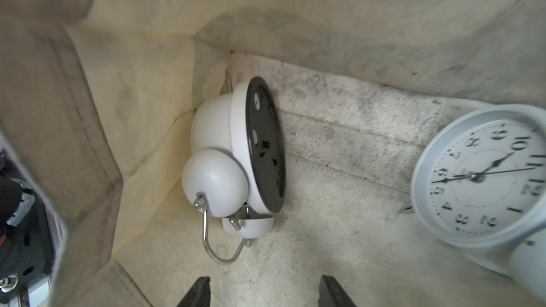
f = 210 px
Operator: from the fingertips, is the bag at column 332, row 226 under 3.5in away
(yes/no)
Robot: No
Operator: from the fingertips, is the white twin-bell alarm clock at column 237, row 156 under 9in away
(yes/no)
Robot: Yes
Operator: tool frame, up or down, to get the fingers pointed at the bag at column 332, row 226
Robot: Down
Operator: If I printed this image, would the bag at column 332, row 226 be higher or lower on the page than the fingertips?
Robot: Higher
